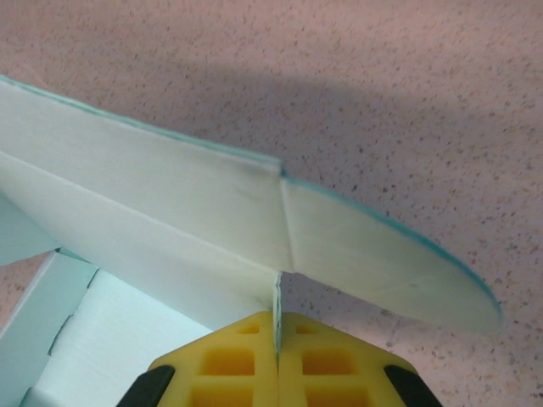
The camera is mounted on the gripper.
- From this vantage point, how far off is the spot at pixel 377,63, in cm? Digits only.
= 27.9
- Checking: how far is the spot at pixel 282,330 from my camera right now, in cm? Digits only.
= 7.8
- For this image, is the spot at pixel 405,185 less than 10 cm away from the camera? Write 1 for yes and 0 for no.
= 0
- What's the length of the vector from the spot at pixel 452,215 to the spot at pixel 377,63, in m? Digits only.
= 0.146
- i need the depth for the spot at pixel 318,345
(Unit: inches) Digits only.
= 2.8
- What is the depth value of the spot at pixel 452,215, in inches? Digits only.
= 8.4
